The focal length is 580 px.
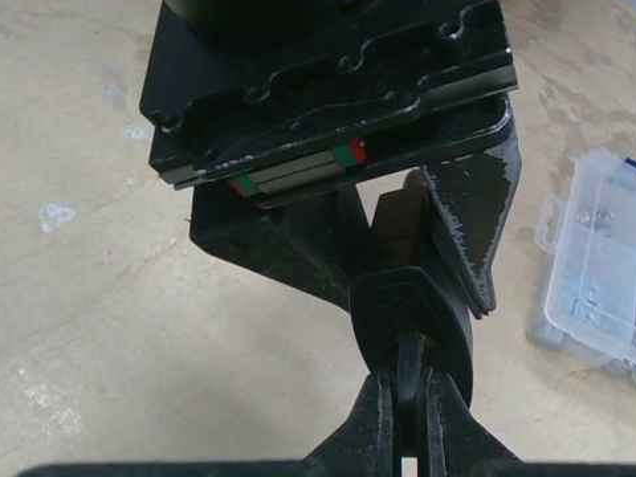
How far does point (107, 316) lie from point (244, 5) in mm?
216

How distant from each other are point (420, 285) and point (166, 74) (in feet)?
0.250

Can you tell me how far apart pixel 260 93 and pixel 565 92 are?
399 mm

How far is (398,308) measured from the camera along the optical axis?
0.148 meters

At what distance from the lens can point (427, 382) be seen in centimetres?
12.6

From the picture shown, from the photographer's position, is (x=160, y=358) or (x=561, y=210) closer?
(x=160, y=358)

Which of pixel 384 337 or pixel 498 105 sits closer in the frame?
pixel 498 105

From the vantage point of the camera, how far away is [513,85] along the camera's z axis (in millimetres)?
107

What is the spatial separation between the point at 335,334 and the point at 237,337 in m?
0.050

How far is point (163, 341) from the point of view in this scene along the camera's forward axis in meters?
0.295

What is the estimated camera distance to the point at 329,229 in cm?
15.4

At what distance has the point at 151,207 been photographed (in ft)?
1.091

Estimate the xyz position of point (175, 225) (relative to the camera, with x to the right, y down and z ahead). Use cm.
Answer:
(-7.5, -0.6, 32.9)

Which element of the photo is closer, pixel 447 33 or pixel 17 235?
pixel 447 33

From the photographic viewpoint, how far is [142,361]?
28.8 centimetres

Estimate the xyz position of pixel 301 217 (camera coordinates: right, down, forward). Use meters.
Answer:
(-0.003, -0.005, 0.144)

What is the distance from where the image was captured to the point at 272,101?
0.120 metres
